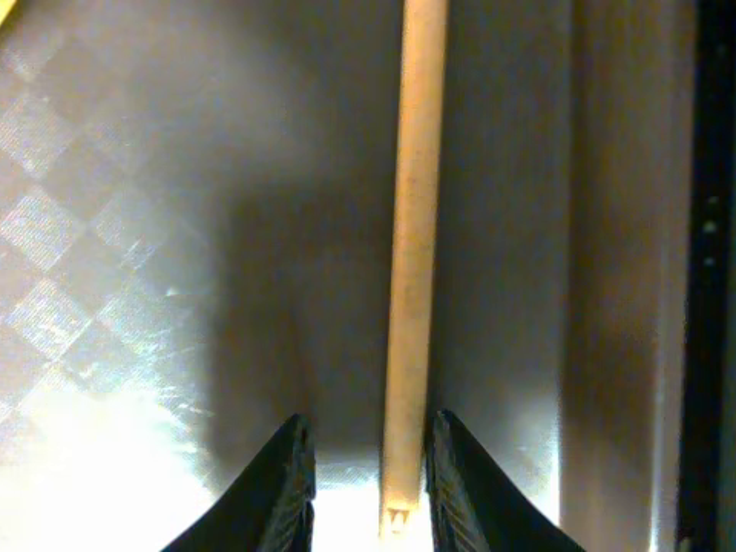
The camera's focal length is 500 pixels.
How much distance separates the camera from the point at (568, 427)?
3.9 inches.
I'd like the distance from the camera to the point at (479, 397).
3.9 inches.
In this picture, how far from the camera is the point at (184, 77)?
3.6 inches.
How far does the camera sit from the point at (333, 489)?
4.0 inches.
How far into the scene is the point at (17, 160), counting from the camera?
3.7 inches.
